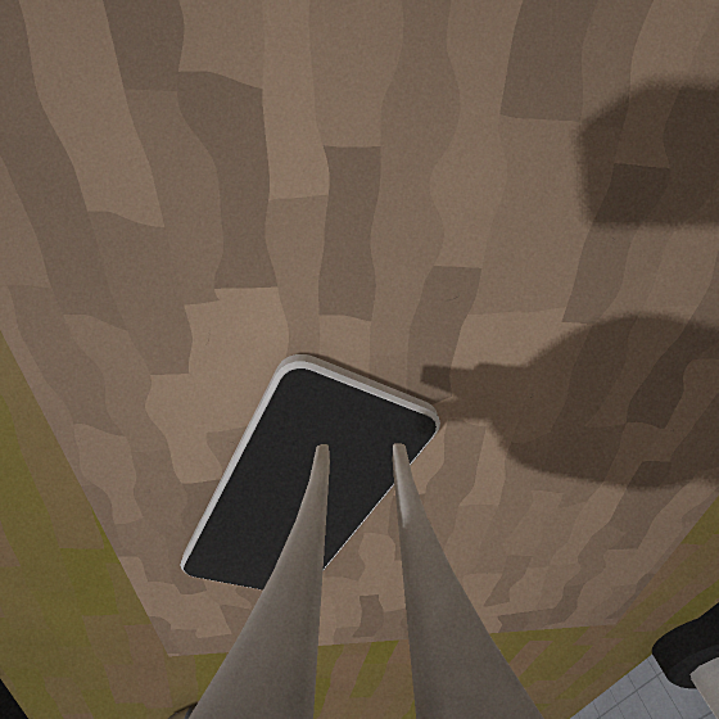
1. Which is nearest the camera out of the phone near (284,462) and the spot at pixel (163,202)?
the spot at pixel (163,202)
2. Tell me how far it is between the spot at pixel (284,32) and the phone near (284,462).
14.1 cm
3. Please tell me the depth of the spot at pixel (143,331) as seen from the camera.
13.3 cm
4. Looking at this photo, what's the depth of the spot at pixel (284,32)?
9.4 cm
5. For this image, is the spot at pixel (543,429) less than 9 cm away from the camera? (Y/N)
N
6. From where the camera is, is the spot at pixel (316,99) the more distant one compared to the spot at pixel (251,321)? (Y/N)
N
7. Find the distance between the spot at pixel (615,7) and the camera.
9.7 cm
